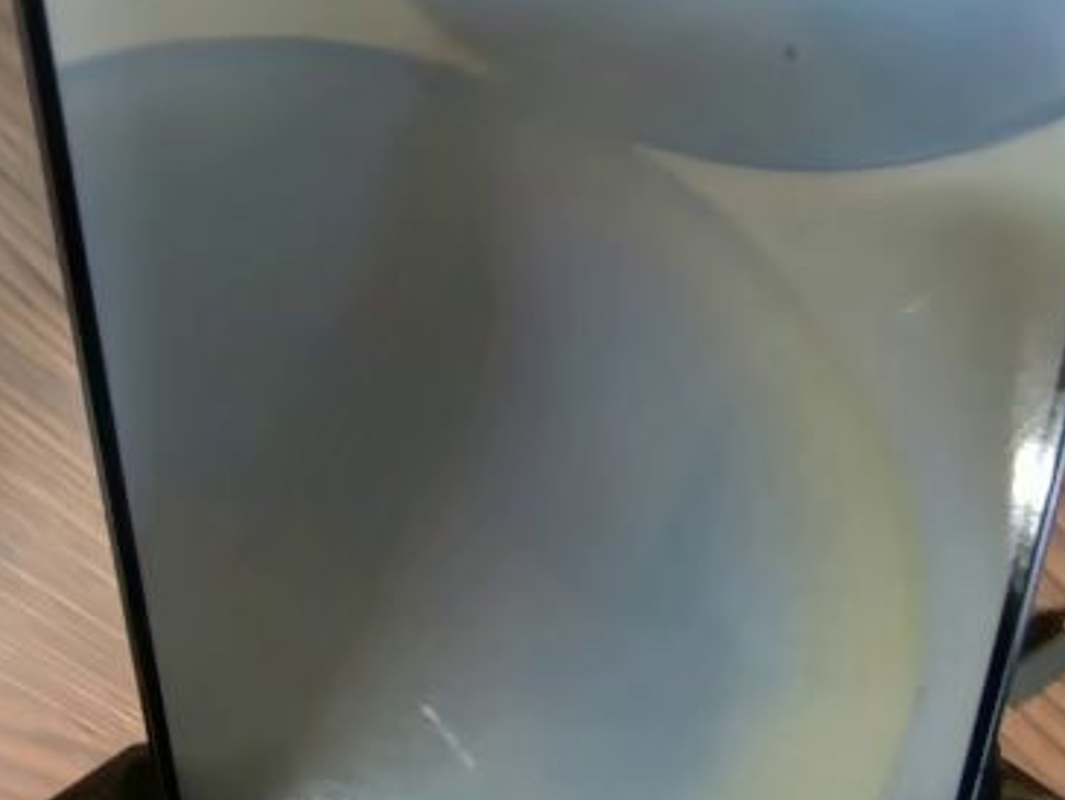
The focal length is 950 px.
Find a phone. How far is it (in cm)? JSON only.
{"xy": [590, 240], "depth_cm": 6.4}
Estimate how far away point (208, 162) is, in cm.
6.3
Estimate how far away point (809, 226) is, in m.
0.063
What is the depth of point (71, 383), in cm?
17.7
